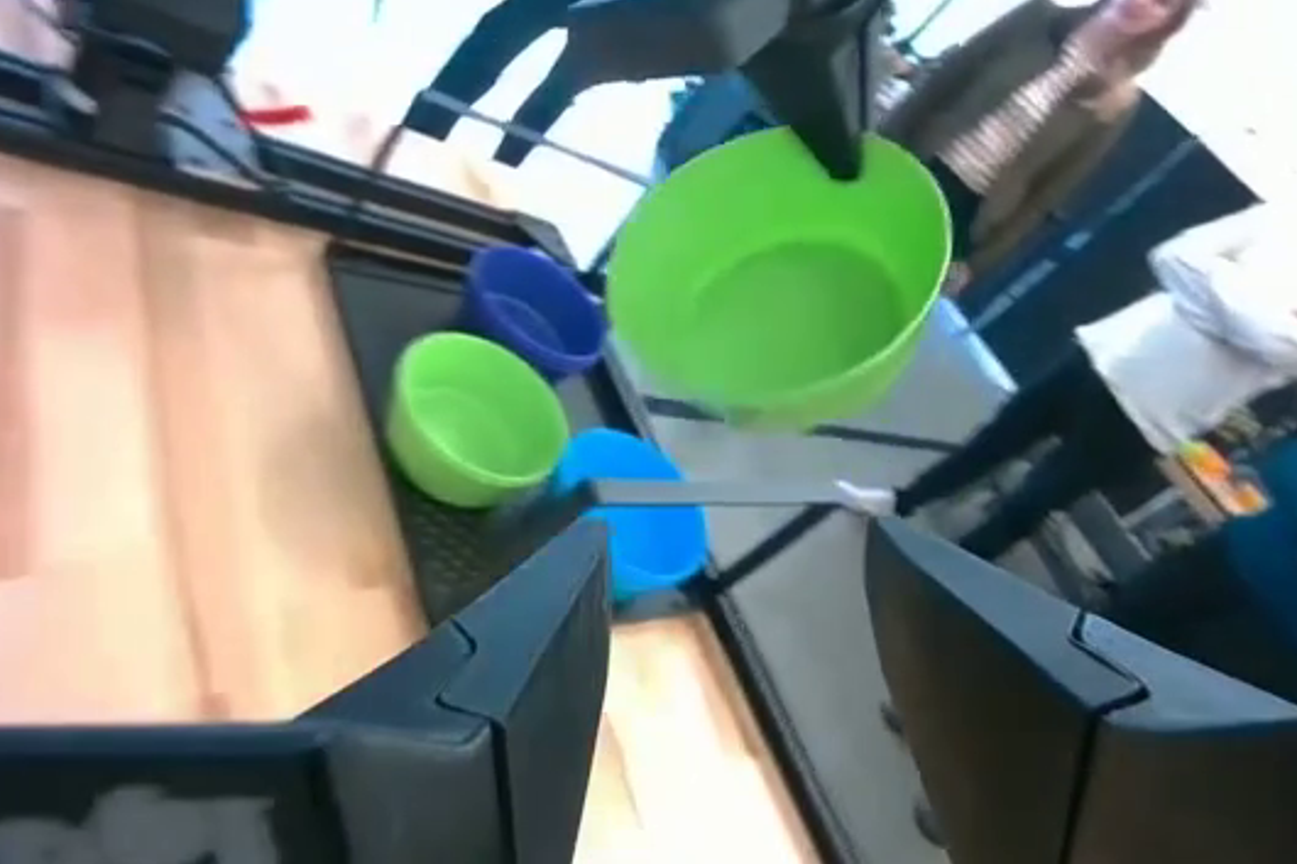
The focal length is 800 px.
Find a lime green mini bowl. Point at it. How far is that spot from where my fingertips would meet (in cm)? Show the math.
Where the fingertips would meet: at (759, 559), depth: about 10.9 cm
Lime green mini bowl: at (475, 414), depth: about 56.2 cm
Ahead = object depth - fingertip depth = 56.2 - 10.9 = 45.3 cm
Right of the fingertips: about -15.6 cm
Down from the fingertips: about -2.5 cm
Total distance = sqrt(ahead^2 + right^2 + down^2) = sqrt(45.3^2 + (-15.6)^2 + (-2.5)^2) = 48.0 cm
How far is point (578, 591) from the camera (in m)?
0.082
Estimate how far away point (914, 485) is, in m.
2.727
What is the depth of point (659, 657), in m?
0.552
